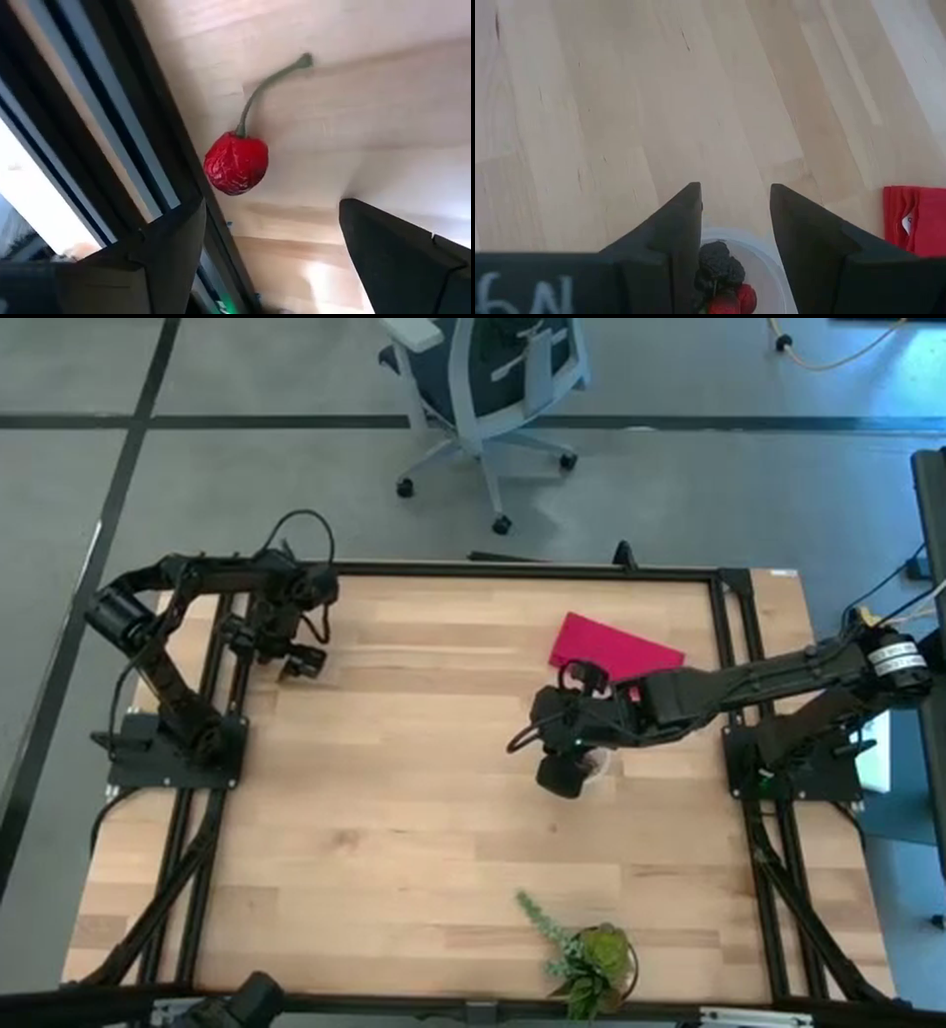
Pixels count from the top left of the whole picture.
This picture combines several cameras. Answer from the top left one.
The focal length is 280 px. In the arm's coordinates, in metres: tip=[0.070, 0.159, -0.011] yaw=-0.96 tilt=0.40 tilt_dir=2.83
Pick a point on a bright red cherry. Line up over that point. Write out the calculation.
Bright red cherry: at (236, 163)
Spot straight below the gripper: (271, 196)
Error right in the picture ≈ -0.010 m
Error up in the picture ≈ 0.023 m
Picture right, in the arm's axes = (cos(yaw), sin(yaw)) = (cos(-0.96), sin(-0.96)) = (0.574, -0.819)
Picture up, in the arm's axes = (-sin(yaw), cos(yaw)) = (0.819, 0.574)
Move = error right × picture right + error up × picture up = -0.010 × (0.574, -0.819) + 0.023 × (0.819, 0.574) = (0.013, 0.021) m
Goal = tip + move = (0.070, 0.159) + (0.013, 0.021) = (0.083, 0.180) m
Length of the move = √(0.013² + 0.021²) = 0.025 m
Lined up before moving (within 0.02 m)? 0.025 ≥ 0.02, so no
